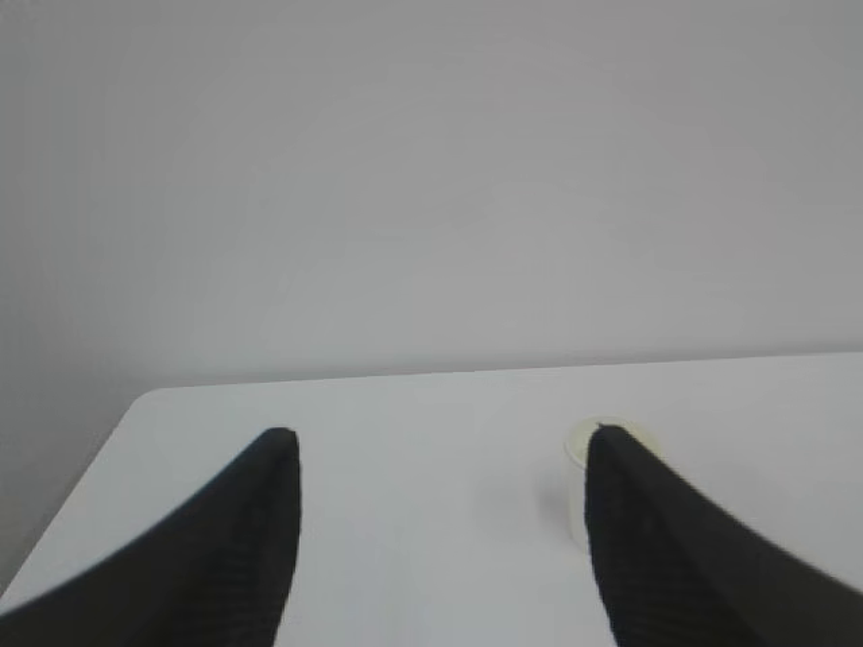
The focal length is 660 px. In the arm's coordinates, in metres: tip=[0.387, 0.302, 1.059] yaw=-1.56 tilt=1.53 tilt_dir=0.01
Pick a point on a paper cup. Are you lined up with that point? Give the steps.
Paper cup: pixel (575, 475)
Where the gripper would land, going straight down: below the image
Gap right in the image ≈ 0.106 m
Gap up in the image ≈ 0.307 m
Image right, in the arm's axes = (cos(yaw), sin(yaw)) = (cos(-1.56), sin(-1.56)) = (0.011, -1.000)
Image up, in the arm's axes = (-sin(yaw), cos(yaw)) = (1.000, 0.011)
Move = gap right × image right + gap up × image up = 0.106 × (0.011, -1.000) + 0.307 × (1.000, 0.011) = (0.308, -0.103) m
Goal = tip + move = (0.387, 0.302) + (0.308, -0.103) = (0.695, 0.199) m
Distance to move = √(0.308² + (-0.103)²) = 0.325 m
Lined up (within 0.02 m)? 0.325 ≥ 0.02, so no
